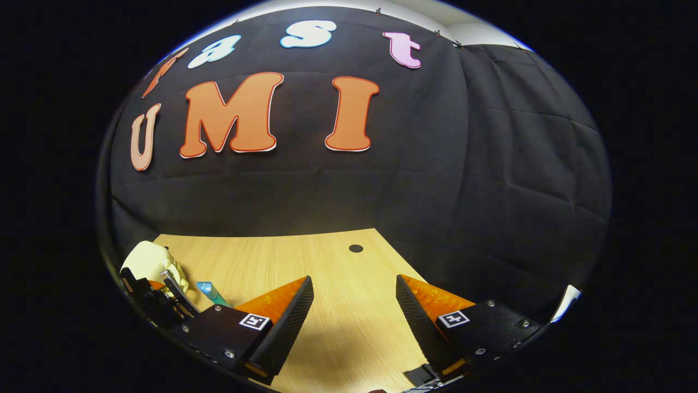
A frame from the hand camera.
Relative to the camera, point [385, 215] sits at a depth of 0.822 metres.
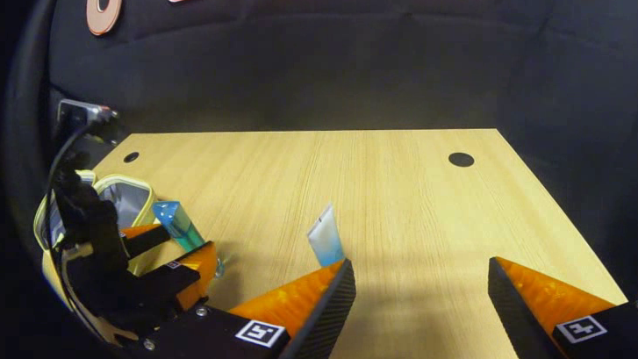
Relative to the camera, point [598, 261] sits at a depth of 0.254 metres.
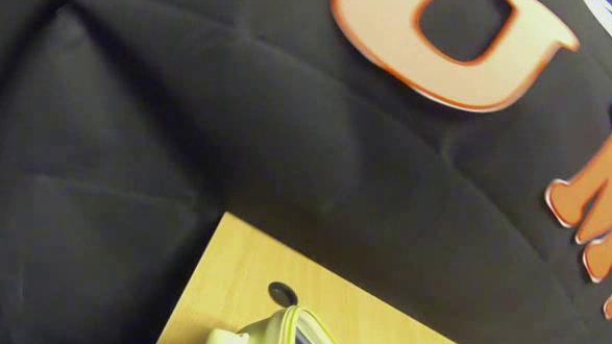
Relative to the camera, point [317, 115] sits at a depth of 0.477 metres.
